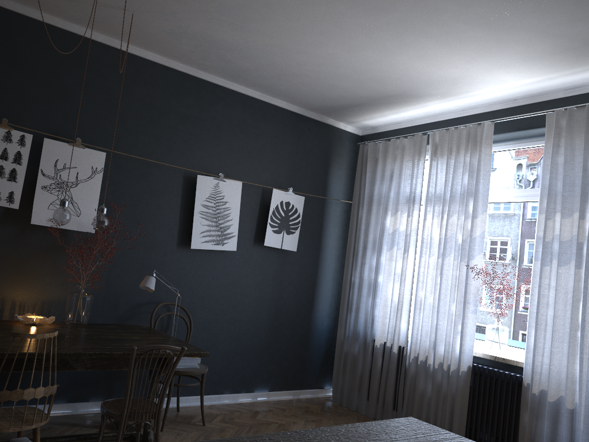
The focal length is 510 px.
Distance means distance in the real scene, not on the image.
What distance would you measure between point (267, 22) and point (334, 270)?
9.56ft

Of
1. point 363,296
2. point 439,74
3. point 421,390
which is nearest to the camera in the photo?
point 439,74

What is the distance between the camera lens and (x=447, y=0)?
300 centimetres

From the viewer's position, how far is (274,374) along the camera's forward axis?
17.0ft

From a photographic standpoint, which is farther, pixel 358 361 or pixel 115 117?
pixel 358 361

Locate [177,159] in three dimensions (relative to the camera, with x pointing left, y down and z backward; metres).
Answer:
(1.04, -0.62, -4.52)

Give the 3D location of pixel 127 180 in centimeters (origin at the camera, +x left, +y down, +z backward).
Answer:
(139, -41, -425)

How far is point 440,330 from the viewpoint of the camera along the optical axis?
4.40m

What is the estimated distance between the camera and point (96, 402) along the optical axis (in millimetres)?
4105

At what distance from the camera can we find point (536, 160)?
4.38 meters

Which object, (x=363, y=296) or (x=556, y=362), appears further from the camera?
(x=363, y=296)

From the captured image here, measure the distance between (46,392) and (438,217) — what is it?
3.38 meters

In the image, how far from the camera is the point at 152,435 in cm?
373

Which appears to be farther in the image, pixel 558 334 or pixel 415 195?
pixel 415 195

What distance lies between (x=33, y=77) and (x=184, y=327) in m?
2.36

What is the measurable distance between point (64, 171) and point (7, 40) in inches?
39.8

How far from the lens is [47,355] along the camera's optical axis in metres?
2.75

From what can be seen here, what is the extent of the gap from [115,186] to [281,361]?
7.89 ft

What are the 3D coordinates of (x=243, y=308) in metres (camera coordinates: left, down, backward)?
(0.49, 0.77, -4.95)

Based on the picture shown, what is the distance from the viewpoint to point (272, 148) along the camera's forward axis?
16.8 ft

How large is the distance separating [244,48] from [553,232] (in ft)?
8.98

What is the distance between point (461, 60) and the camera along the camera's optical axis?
12.3ft

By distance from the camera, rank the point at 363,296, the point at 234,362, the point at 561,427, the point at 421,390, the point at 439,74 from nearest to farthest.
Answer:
the point at 561,427 < the point at 439,74 < the point at 421,390 < the point at 234,362 < the point at 363,296
